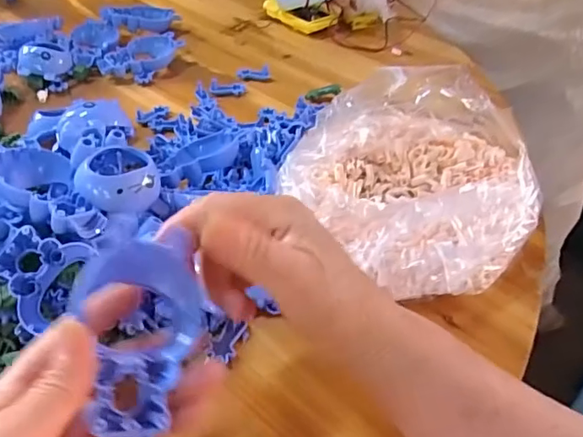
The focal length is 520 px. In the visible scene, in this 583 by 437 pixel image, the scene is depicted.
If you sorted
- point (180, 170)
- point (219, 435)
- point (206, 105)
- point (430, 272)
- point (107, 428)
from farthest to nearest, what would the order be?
point (206, 105) > point (180, 170) > point (430, 272) > point (219, 435) > point (107, 428)

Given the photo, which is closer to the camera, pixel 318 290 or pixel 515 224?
pixel 318 290

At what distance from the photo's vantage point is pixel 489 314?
1.261 feet

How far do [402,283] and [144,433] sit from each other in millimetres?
212

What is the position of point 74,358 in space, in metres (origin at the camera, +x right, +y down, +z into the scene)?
(-0.088, 0.057, 0.202)

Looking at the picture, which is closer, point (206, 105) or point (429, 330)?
point (429, 330)

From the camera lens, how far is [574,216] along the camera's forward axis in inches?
38.10

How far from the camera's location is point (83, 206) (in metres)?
0.35

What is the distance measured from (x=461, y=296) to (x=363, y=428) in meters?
0.13

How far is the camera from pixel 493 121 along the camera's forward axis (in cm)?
46.7

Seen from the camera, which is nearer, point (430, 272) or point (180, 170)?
point (430, 272)

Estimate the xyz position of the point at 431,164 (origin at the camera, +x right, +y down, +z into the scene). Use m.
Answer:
(0.123, -0.048, 0.482)

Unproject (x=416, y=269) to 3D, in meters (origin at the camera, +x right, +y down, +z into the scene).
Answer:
(0.086, 0.036, 0.375)

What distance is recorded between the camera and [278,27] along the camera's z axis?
726 millimetres

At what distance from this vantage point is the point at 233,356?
0.34 metres

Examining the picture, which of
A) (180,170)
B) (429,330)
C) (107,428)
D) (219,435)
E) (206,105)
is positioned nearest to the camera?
(107,428)

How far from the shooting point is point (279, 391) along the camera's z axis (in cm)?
33.4

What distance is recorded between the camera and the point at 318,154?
41.9 cm

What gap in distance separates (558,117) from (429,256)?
516 millimetres

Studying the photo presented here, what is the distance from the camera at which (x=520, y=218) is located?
39.8cm

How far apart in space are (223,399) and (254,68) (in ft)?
1.37

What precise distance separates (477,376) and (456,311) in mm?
118

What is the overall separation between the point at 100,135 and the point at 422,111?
0.889ft
